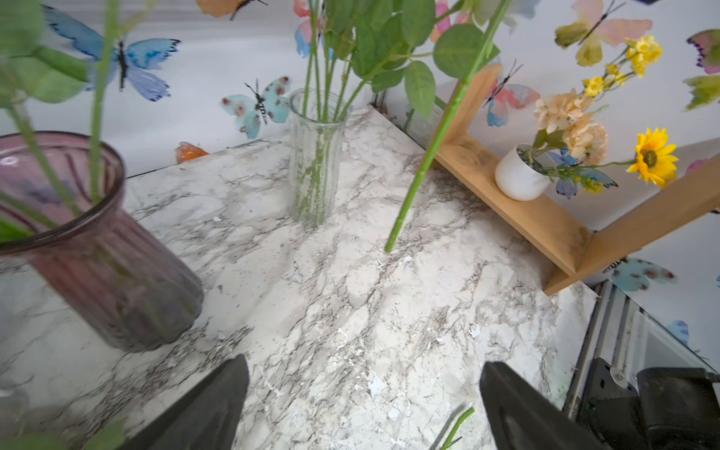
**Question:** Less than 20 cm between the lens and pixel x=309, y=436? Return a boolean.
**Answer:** false

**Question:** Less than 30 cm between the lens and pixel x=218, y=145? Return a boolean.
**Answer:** false

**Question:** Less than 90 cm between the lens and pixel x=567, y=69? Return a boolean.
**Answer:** true

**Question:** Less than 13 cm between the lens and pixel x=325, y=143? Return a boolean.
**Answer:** false

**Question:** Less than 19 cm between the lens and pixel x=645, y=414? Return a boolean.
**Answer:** false

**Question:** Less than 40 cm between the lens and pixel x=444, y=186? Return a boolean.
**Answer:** false

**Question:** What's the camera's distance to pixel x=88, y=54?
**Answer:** 32.8 cm

